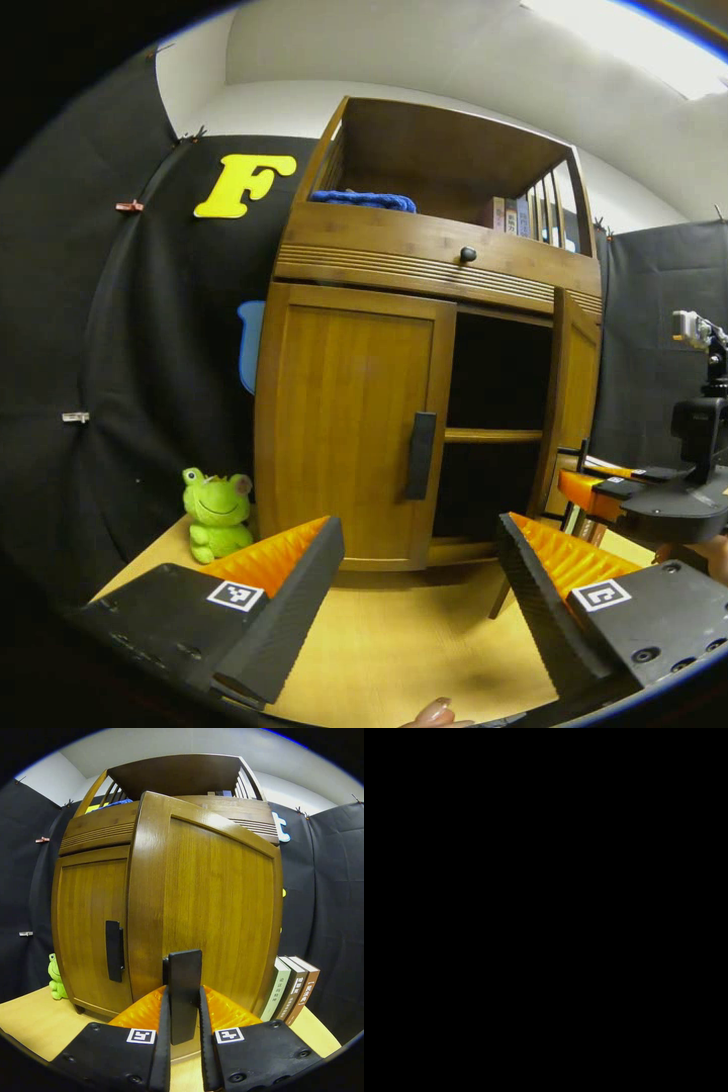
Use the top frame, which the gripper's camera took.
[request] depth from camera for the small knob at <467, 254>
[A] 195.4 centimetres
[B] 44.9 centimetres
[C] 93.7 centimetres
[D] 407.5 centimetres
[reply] B
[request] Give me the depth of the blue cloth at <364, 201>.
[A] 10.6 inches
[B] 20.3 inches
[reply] B
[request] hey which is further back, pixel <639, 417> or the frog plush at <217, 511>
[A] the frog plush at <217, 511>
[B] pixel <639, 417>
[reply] B
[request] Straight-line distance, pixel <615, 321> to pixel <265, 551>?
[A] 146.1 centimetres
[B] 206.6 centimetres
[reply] A
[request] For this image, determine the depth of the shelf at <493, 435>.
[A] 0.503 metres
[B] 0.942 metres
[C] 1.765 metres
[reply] A
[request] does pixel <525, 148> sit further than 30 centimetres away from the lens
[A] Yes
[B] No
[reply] A
